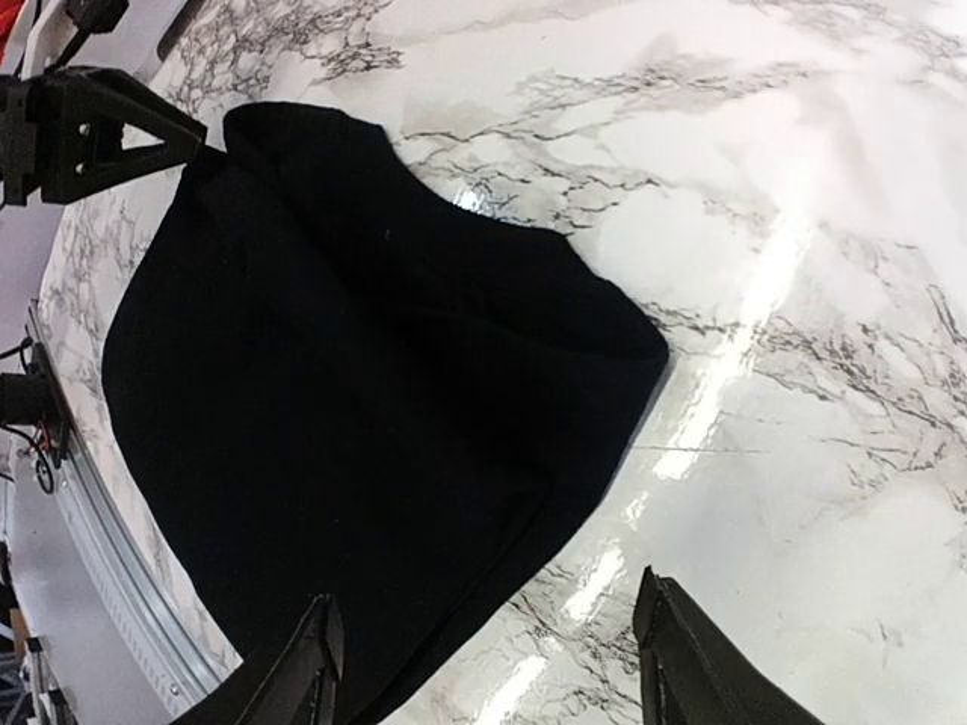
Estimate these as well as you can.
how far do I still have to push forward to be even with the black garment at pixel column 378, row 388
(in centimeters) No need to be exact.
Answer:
Roughly 11cm ahead of the tips.
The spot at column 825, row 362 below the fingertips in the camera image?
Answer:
No.
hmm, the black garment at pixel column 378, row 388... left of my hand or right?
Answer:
My answer: left.
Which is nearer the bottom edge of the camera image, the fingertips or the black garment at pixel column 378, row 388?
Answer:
The fingertips are closer to the bottom edge than the black garment at pixel column 378, row 388.
